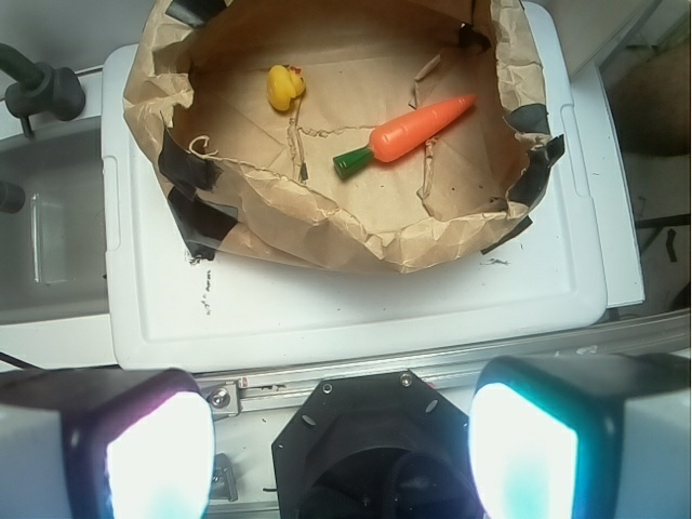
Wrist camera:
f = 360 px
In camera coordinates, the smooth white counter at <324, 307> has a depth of 0.28 m.
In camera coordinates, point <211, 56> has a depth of 0.29 m.
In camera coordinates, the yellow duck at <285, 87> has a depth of 0.27 m.
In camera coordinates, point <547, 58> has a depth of 0.29 m.
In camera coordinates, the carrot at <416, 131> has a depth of 0.28 m.
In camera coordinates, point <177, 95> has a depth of 0.20 m.
